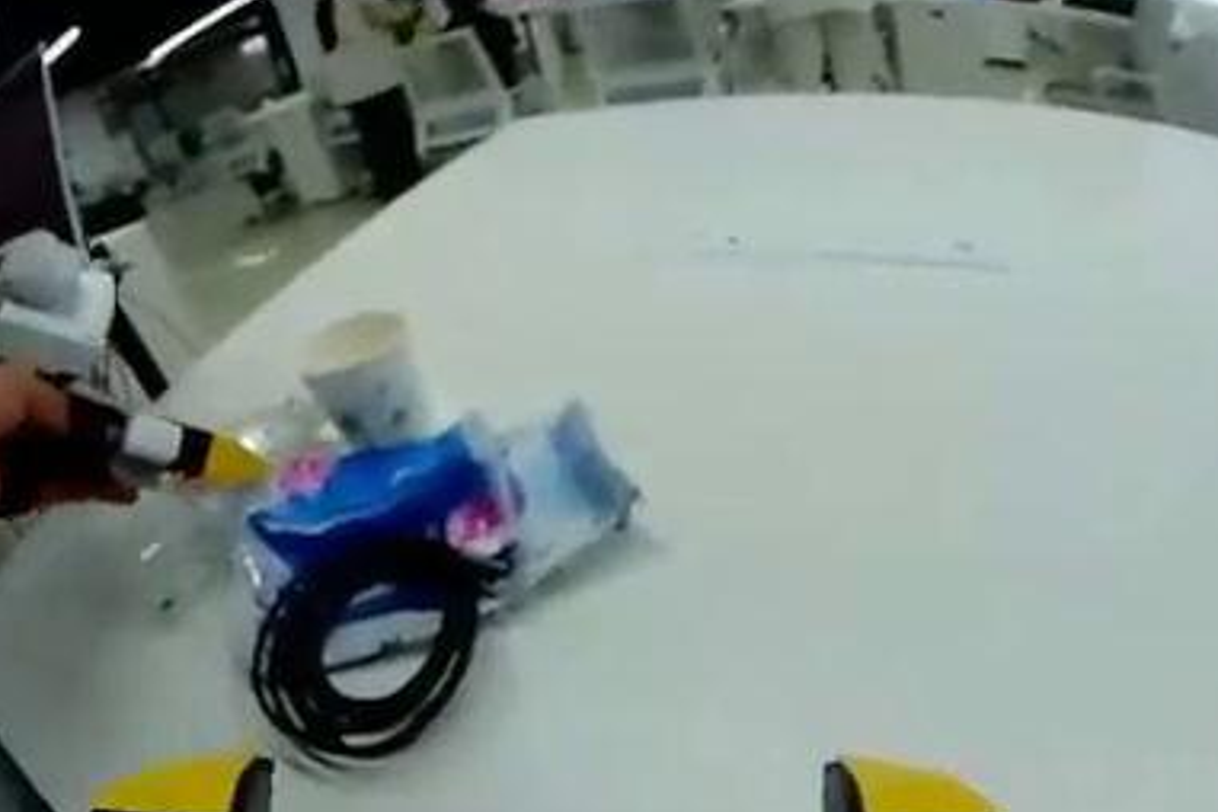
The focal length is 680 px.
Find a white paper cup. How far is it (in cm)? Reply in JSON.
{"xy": [359, 375], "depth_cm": 36.3}
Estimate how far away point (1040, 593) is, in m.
0.23
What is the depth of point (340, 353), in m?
0.39
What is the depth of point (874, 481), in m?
0.31
